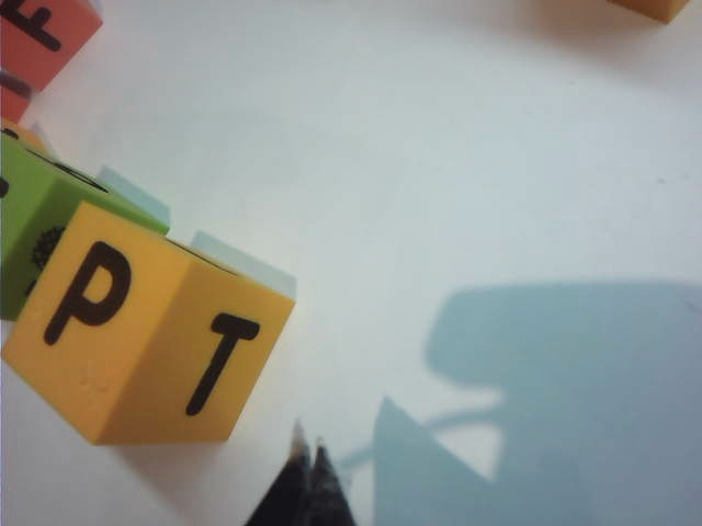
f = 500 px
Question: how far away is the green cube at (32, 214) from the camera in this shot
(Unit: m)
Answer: 0.158

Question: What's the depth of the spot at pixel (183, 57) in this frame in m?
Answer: 0.227

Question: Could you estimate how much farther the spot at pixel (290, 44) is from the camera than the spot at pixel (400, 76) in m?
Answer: 0.027

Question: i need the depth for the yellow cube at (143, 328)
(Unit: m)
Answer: 0.124

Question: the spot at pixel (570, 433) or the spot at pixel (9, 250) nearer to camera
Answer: spot at pixel (570, 433)

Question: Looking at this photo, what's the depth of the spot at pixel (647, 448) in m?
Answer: 0.117

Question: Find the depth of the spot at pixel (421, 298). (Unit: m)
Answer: 0.149

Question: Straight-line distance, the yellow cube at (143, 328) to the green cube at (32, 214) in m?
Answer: 0.068

